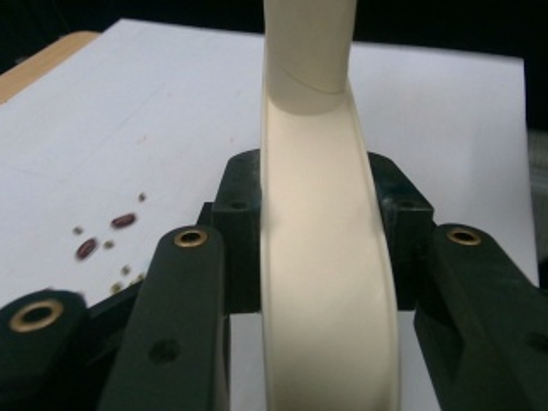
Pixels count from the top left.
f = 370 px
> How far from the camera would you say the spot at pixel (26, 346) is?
Depth: 56 mm.
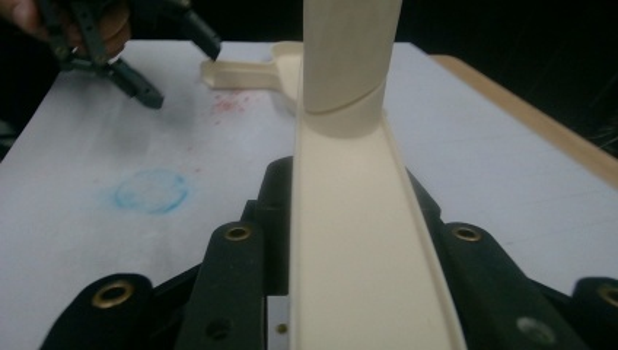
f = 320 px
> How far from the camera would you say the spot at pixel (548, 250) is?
Depth: 222 mm.
